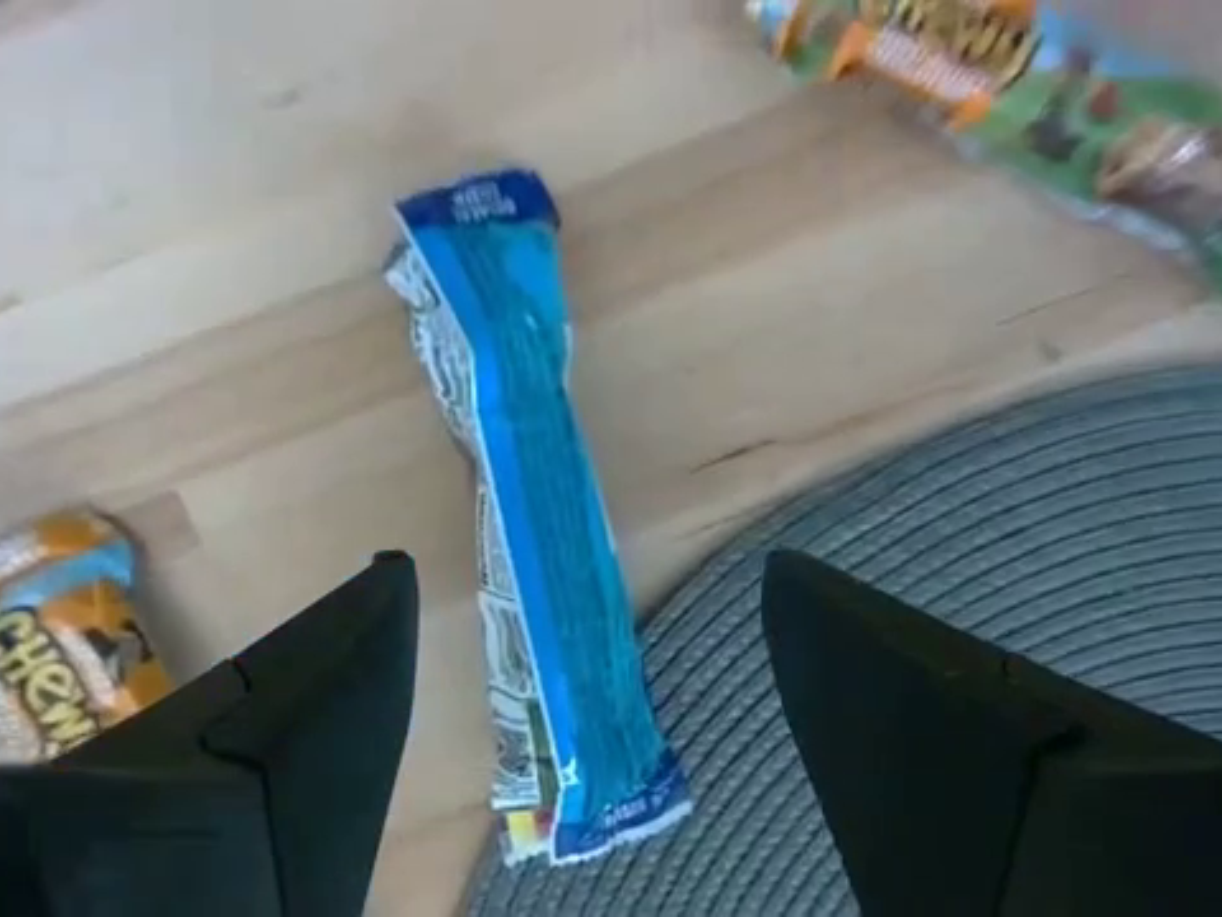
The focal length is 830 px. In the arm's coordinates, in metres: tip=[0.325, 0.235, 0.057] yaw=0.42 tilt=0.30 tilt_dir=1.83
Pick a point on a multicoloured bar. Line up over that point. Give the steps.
Multicoloured bar: pixel (1047, 75)
Going straight down, the gripper lands at: (581, 539)
Offset right in the image: about 0.083 m
Offset up in the image: about 0.082 m
Image right, in the arm's axes = (cos(yaw), sin(yaw)) = (cos(0.42), sin(0.42)) = (0.913, 0.408)
Image up, in the arm's axes = (-sin(yaw), cos(yaw)) = (-0.408, 0.913)
Move = offset right * image right + offset up * image up = 0.083 * (0.913, 0.408) + 0.082 * (-0.408, 0.913) = (0.042, 0.109) m
Target = tip + move = (0.325, 0.235) + (0.042, 0.109) = (0.367, 0.344) m
Distance to move = sqrt(0.042^2 + 0.109^2) = 0.117 m
Lined up before moving (within 0.02 m)? 0.117 >= 0.02, so no
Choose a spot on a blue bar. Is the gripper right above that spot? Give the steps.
Blue bar: pixel (535, 625)
Going straight down, the gripper lands at: (581, 539)
Offset right in the image: about -0.009 m
Offset up in the image: about -0.015 m
Image right, in the arm's axes = (cos(yaw), sin(yaw)) = (cos(0.42), sin(0.42)) = (0.913, 0.408)
Image up, in the arm's axes = (-sin(yaw), cos(yaw)) = (-0.408, 0.913)
Move = offset right * image right + offset up * image up = -0.009 * (0.913, 0.408) + (-0.015) * (-0.408, 0.913) = (-0.002, -0.017) m
Target = tip + move = (0.325, 0.235) + (-0.002, -0.017) = (0.323, 0.218) m
Distance to move = sqrt((-0.002)^2 + (-0.017)^2) = 0.017 m
Lined up (within 0.02 m)? 0.017 < 0.02, so yes
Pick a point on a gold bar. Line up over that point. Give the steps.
Gold bar: pixel (44, 625)
Going straight down, the gripper lands at: (581, 539)
Offset right in the image: about -0.097 m
Offset up in the image: about -0.016 m
Image right, in the arm's axes = (cos(yaw), sin(yaw)) = (cos(0.42), sin(0.42)) = (0.913, 0.408)
Image up, in the arm's axes = (-sin(yaw), cos(yaw)) = (-0.408, 0.913)
Move = offset right * image right + offset up * image up = -0.097 * (0.913, 0.408) + (-0.016) * (-0.408, 0.913) = (-0.082, -0.054) m
Target = tip + move = (0.325, 0.235) + (-0.082, -0.054) = (0.243, 0.181) m
Distance to move = sqrt((-0.082)^2 + (-0.054)^2) = 0.098 m
Lined up before moving (within 0.02 m)? 0.098 >= 0.02, so no
